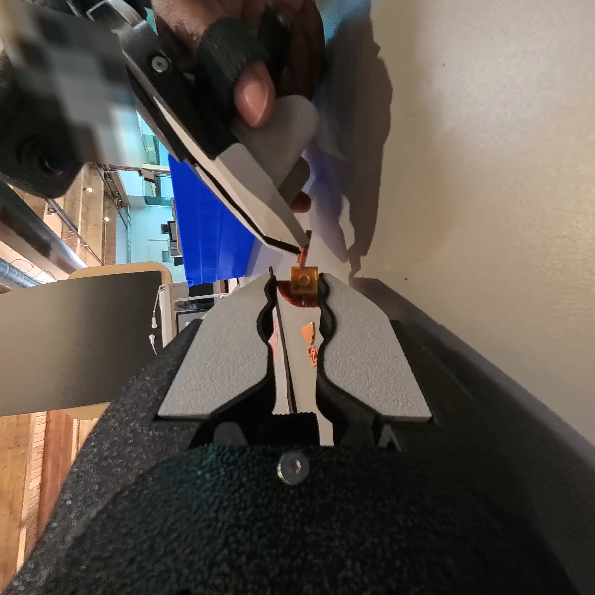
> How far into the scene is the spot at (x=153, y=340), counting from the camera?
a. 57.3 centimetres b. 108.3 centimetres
a. 57.3 centimetres
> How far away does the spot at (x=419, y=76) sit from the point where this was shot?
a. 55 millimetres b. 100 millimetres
b. 100 millimetres
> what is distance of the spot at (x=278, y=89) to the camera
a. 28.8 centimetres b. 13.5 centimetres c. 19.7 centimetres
b. 13.5 centimetres
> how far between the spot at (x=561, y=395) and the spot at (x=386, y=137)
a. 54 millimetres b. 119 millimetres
b. 119 millimetres
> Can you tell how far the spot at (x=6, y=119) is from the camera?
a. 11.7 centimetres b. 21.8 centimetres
a. 11.7 centimetres
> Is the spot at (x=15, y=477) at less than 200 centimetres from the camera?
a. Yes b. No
b. No
